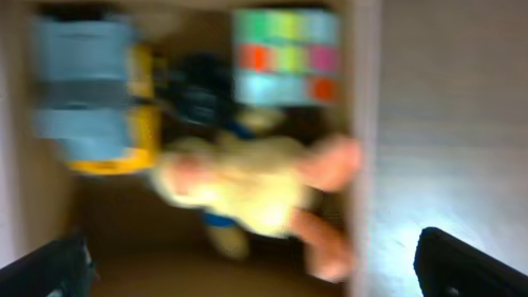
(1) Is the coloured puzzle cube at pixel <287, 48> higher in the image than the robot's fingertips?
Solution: yes
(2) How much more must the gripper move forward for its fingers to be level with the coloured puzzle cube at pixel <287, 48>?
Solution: around 0.137 m
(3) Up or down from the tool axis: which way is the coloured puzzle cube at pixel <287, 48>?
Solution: up
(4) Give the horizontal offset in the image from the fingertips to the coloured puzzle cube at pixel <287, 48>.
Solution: right 0.019 m
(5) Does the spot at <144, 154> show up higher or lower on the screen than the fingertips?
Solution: higher
